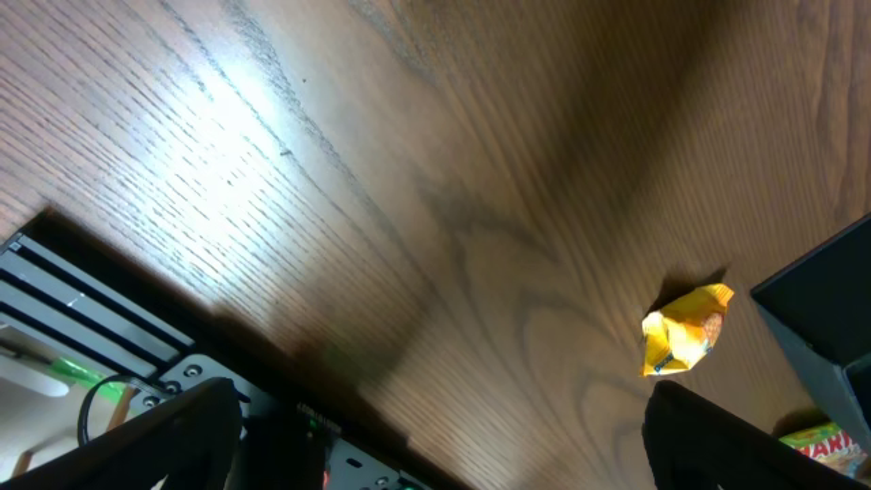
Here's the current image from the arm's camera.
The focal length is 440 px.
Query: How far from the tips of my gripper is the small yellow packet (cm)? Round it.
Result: 28
